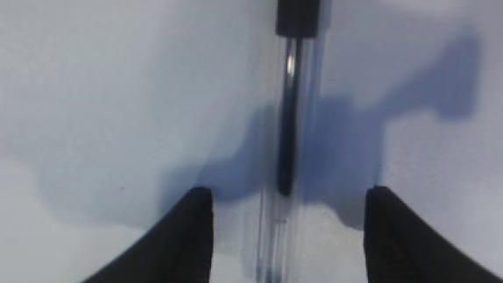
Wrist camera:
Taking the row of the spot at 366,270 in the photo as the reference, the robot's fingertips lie above it.
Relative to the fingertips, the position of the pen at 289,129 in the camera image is higher.
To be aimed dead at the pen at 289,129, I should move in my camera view up.
